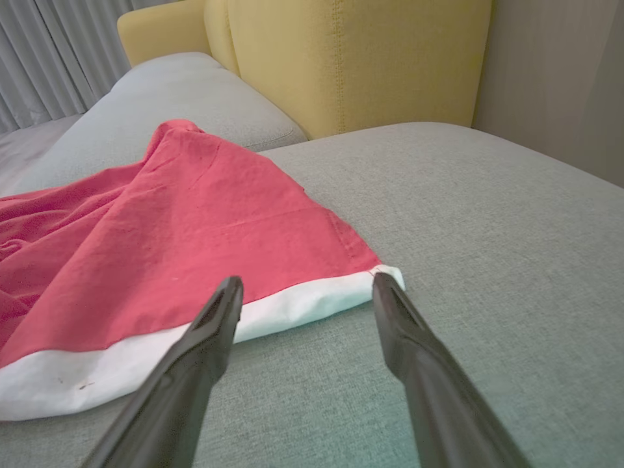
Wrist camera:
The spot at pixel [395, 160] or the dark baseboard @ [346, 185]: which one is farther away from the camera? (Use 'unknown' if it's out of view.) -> unknown
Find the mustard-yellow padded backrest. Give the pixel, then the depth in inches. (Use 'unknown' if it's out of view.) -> [355, 58], 20.8 in
